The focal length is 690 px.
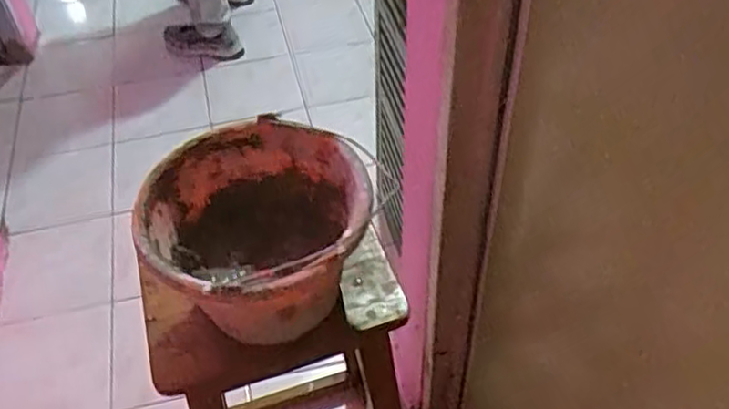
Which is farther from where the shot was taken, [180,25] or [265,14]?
[265,14]

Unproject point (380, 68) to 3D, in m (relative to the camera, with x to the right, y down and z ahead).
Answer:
(0.035, -0.296, 1.495)

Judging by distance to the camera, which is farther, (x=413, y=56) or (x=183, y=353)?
(x=413, y=56)

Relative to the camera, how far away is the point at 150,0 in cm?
242.5

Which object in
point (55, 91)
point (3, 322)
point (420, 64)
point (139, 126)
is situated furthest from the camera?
point (55, 91)

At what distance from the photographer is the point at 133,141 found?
2.04 meters

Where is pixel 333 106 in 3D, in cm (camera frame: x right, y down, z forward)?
(-9.8, -30.7, 213.8)

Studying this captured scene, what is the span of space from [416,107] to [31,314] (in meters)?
1.17

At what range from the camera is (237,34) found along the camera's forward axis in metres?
2.25

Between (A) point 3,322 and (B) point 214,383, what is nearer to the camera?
(B) point 214,383

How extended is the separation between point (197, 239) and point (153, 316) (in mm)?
108

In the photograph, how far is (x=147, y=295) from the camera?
763mm

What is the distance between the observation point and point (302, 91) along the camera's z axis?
7.712 feet

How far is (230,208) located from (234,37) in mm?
1528

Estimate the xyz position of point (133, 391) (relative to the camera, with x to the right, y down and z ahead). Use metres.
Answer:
(-0.520, 0.420, 1.528)

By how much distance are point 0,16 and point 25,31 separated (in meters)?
0.12

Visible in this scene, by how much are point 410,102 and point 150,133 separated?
4.271 ft

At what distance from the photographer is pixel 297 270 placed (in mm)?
623

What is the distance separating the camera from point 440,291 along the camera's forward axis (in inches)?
44.99

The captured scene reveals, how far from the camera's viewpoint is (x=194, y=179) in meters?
0.79

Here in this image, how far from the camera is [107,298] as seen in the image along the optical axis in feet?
5.46

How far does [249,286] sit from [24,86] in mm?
1964

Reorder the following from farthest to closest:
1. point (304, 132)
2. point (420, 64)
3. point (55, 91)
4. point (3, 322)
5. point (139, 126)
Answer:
point (55, 91)
point (139, 126)
point (3, 322)
point (420, 64)
point (304, 132)
